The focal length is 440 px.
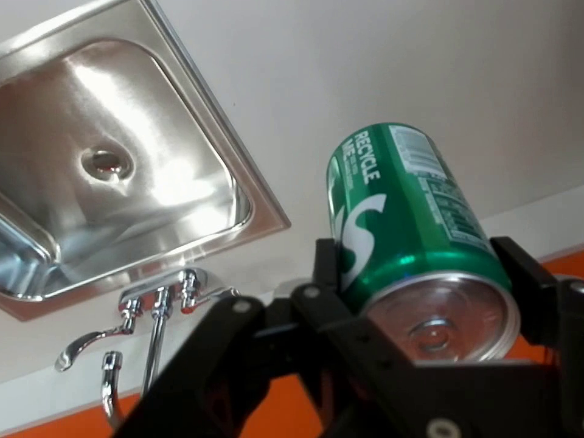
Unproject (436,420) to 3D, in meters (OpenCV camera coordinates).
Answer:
(0.023, 0.033, 0.070)

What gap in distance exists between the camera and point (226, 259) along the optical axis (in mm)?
725

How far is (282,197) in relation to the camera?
0.64m

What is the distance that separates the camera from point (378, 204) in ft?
0.51

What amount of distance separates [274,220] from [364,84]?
0.24m

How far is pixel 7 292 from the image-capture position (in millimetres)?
738

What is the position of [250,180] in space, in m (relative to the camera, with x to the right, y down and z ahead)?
(-0.055, -0.053, 0.611)

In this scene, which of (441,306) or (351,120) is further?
(351,120)

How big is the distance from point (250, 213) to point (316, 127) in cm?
17.2

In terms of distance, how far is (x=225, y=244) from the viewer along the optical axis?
695mm

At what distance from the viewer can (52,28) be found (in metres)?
0.47

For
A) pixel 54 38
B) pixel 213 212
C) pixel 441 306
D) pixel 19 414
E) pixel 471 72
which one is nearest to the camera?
pixel 441 306

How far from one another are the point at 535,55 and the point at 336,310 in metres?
0.53

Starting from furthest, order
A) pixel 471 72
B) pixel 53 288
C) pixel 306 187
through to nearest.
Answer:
pixel 53 288 → pixel 306 187 → pixel 471 72

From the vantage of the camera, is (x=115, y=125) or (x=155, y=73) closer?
(x=155, y=73)

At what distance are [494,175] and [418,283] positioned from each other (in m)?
0.58

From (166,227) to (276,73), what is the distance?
13.34 inches

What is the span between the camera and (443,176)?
0.17 metres

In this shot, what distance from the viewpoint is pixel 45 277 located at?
2.547 ft

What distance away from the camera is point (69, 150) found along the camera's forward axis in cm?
67.0

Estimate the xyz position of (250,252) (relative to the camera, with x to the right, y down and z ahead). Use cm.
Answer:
(-6.5, 5.4, 71.6)

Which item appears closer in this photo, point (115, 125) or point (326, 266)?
point (326, 266)

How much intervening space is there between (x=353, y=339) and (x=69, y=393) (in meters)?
0.87
